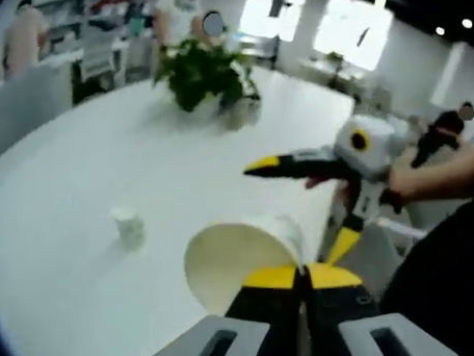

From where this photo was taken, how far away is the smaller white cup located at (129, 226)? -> The depth is 0.38 m.
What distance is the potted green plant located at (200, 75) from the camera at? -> The camera is 0.67 m from the potted green plant located at (200, 75).
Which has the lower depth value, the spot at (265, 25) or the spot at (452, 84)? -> Should be the spot at (452, 84).
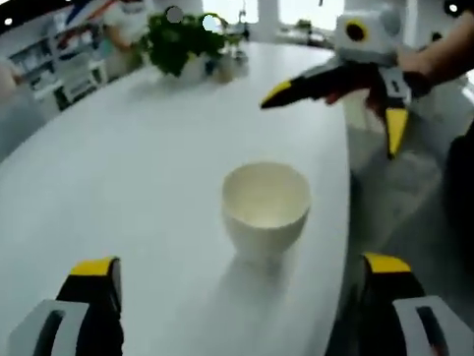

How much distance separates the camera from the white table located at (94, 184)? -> It's 0.35 m away.
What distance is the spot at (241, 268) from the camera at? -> The depth is 0.24 m.
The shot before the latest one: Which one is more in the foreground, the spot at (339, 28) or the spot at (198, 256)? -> Going with the spot at (198, 256).
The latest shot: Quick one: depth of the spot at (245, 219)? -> Approximately 0.17 m.
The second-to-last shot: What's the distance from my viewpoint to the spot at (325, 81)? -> Somewhere near 2.79 m.
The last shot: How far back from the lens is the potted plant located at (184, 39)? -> 0.58 m, roughly.
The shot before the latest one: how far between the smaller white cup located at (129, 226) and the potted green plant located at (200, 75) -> Straight line: 0.52 m.
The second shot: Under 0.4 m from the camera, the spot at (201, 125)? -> no
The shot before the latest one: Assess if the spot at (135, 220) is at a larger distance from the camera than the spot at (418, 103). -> no
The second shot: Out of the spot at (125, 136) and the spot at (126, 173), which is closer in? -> I'd say the spot at (126, 173).
